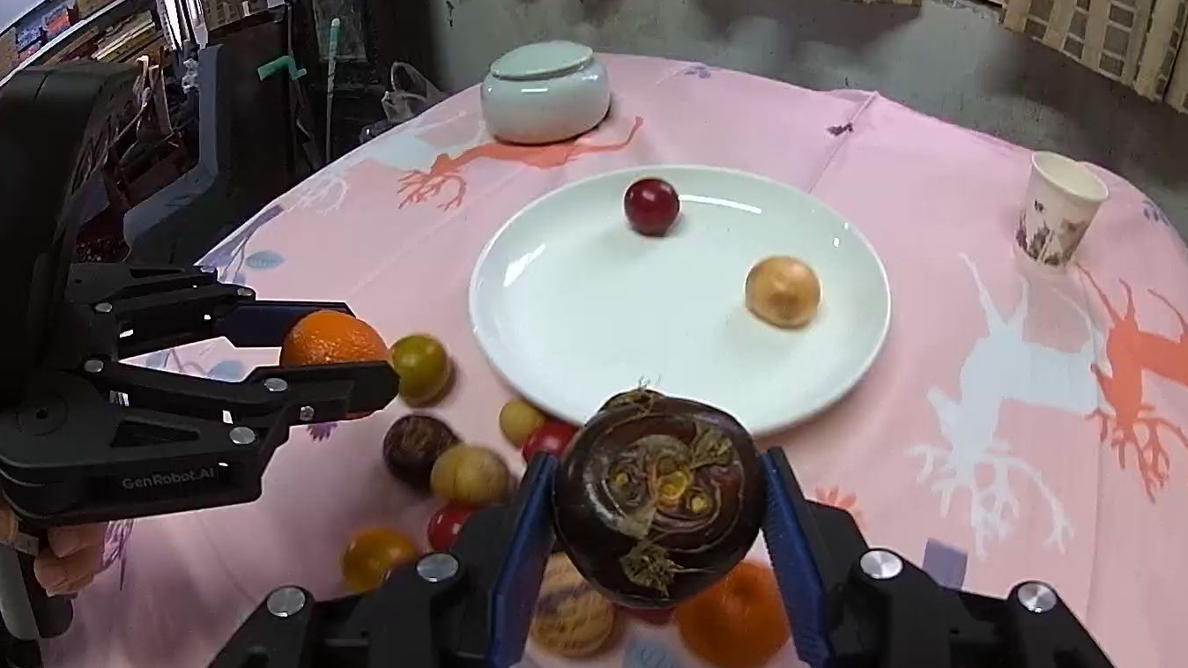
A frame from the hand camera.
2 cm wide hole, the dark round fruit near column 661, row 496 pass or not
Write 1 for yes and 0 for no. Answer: 0
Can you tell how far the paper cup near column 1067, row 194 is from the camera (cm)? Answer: Its depth is about 31.0 cm.
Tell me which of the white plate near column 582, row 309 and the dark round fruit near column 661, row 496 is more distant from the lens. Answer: Probably the white plate.
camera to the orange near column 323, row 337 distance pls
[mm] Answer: 160 mm, roughly.
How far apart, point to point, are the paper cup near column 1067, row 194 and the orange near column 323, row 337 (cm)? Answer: About 45.3 cm.
